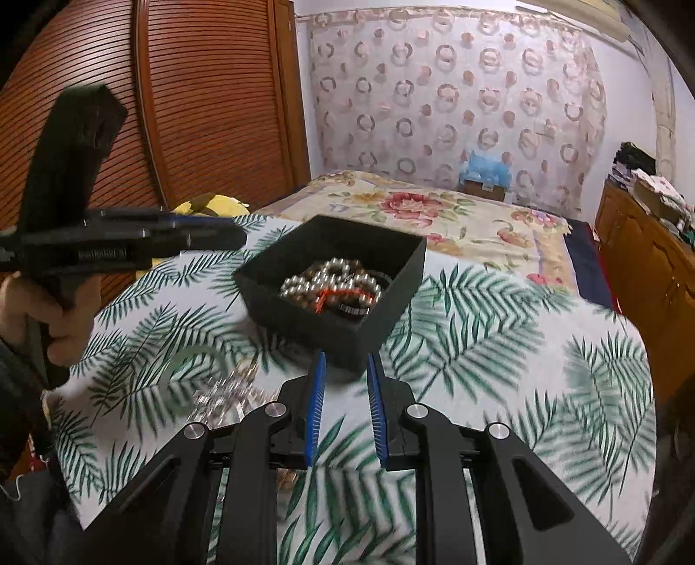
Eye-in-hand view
Prompt: the loose jewelry at 225,391 or the black box at 347,330 nearer to camera
Response: That's the black box.

Prompt: From the loose jewelry at 225,391, how far is the black box at 347,330? In centimeters, please.
Response: Close to 11.8 cm.

Prompt: Where along the depth axis is the palm-print bench at 499,347, counting from the camera? In centimeters, please.
Response: I'd estimate 20.0 cm.

Prompt: Pixel 554,393 — depth? In centimeters, please.
Response: Maybe 15.6 cm.

Prompt: Which is closer to where the photo was taken from, pixel 359,335 or pixel 163,138?
Response: That's pixel 359,335.

